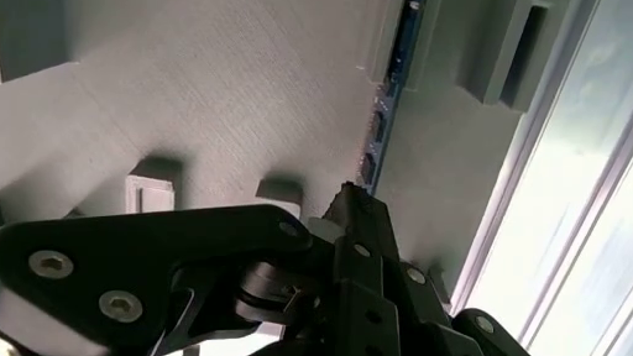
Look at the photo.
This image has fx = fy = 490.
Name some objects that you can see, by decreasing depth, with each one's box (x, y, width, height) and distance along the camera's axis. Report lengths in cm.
gray slotted block: [255, 177, 49, 42], 18.6 cm
gray slotted block: [125, 157, 57, 57], 17.9 cm

